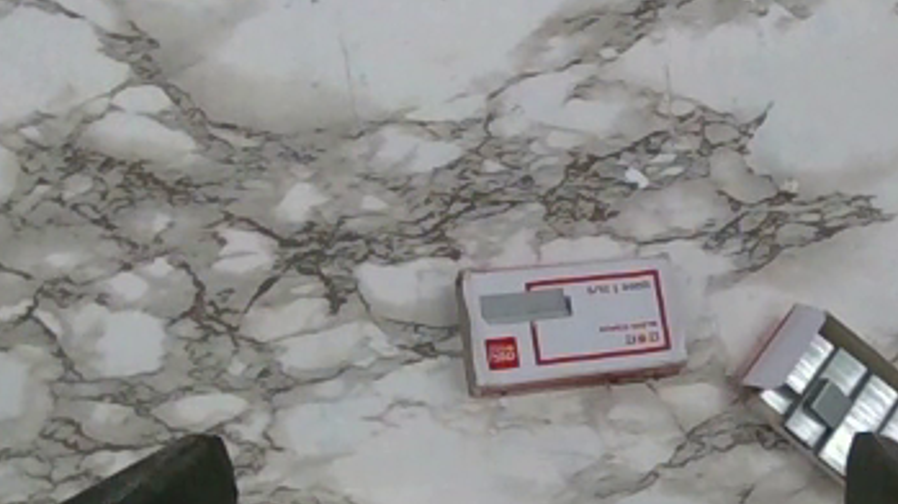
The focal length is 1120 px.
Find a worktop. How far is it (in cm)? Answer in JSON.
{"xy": [132, 75], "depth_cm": 36.1}
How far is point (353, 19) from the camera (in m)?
0.379
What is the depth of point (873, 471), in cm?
13.6
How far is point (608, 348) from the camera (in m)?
0.348
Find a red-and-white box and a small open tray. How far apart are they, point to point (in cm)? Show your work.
Red-and-white box: at (572, 327), depth ~ 34.7 cm
Small open tray: at (783, 348), depth ~ 36.7 cm
Difference in the image plane ~ 6.9 cm
Depth difference = 36.7 - 34.7 = 2.0 cm
Straight-line distance = sqrt(difference in the image plane**2 + depth difference**2) = sqrt(6.9**2 + 2.0**2) = 7.2 cm
